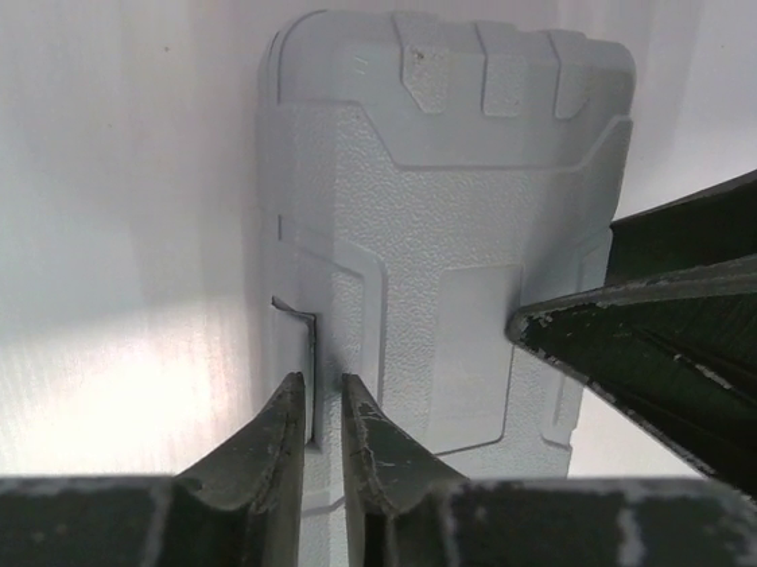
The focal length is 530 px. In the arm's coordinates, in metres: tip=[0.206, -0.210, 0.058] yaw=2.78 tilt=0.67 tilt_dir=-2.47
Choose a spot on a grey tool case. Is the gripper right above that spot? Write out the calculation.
Grey tool case: at (441, 160)
Where the gripper would land: (321, 388)
Gap right in the image ≈ 0.034 m
Gap up in the image ≈ 0.062 m
Image right, in the arm's axes = (cos(yaw), sin(yaw)) = (cos(2.78), sin(2.78)) = (-0.935, 0.354)
Image up, in the arm's axes = (-sin(yaw), cos(yaw)) = (-0.354, -0.935)
Move = gap right · image right + gap up · image up = 0.034 · (-0.935, 0.354) + 0.062 · (-0.354, -0.935) = (-0.054, -0.046) m
New position = tip + move = (0.206, -0.210) + (-0.054, -0.046) = (0.152, -0.256) m
Distance to move = √((-0.054)² + (-0.046)²) = 0.071 m
Lined up (within 0.02 m)? 0.071 ≥ 0.02, so no
